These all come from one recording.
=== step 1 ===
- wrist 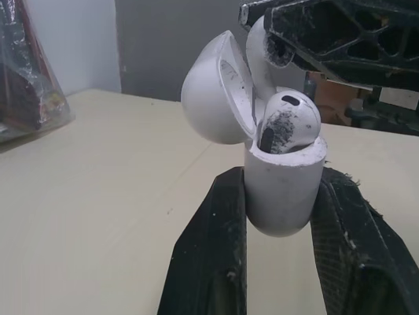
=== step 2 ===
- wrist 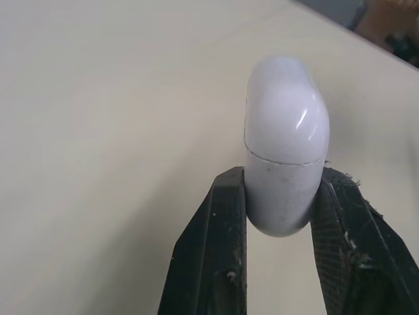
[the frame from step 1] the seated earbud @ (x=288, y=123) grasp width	0.5 in
